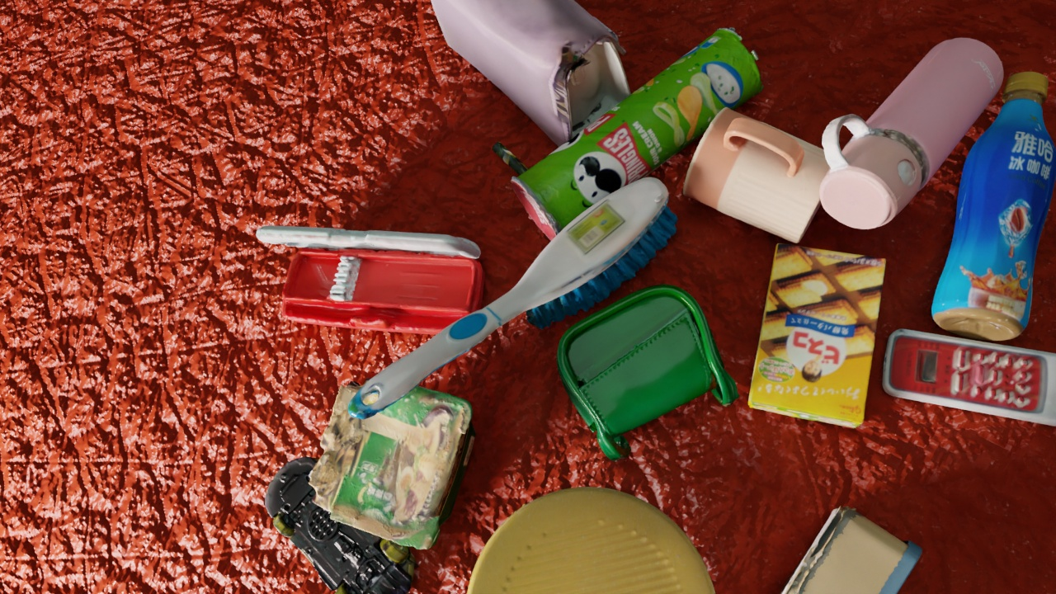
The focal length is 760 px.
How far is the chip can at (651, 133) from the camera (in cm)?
67.6
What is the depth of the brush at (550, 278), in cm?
61.9
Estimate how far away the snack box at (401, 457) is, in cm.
63.5
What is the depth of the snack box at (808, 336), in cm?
62.2
